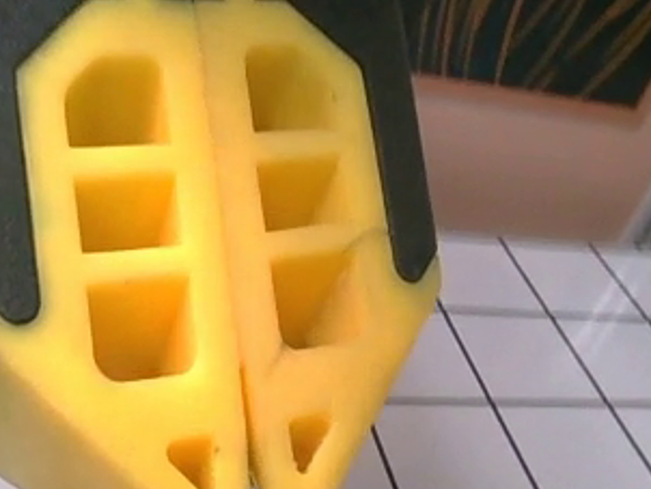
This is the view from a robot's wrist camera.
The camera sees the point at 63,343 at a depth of 8 centimetres.
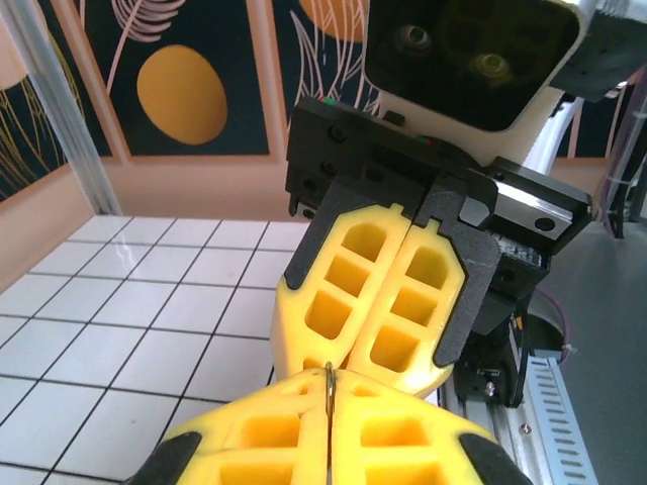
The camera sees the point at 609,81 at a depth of 9 centimetres.
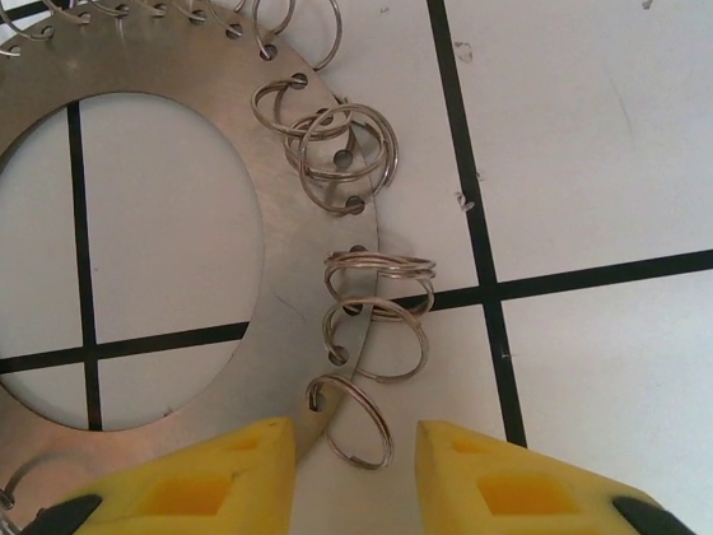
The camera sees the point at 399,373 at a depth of 11 centimetres.
